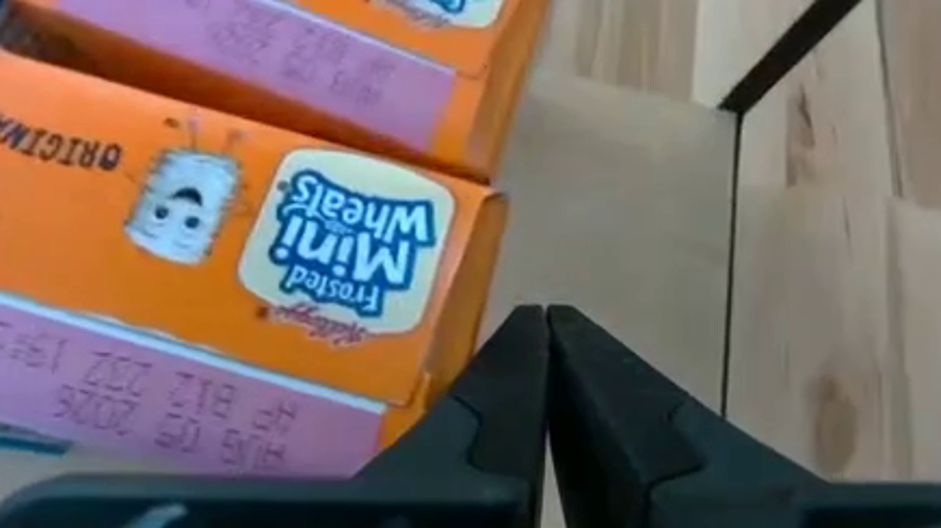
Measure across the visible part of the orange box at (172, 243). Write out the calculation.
Physical size ~ 4.0 cm
Edge pixels: (115, 447), (210, 112)
Size in the image = sqrt((210 - 115)**2 + (447 - 112)**2) = 348 px
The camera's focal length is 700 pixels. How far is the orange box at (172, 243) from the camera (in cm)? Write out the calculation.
Depth = focal length * physical size / size in the image = 700 * 4.0 / 348 = 8.0 cm
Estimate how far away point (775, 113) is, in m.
0.31
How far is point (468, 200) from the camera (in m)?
0.09
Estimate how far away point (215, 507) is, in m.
0.04
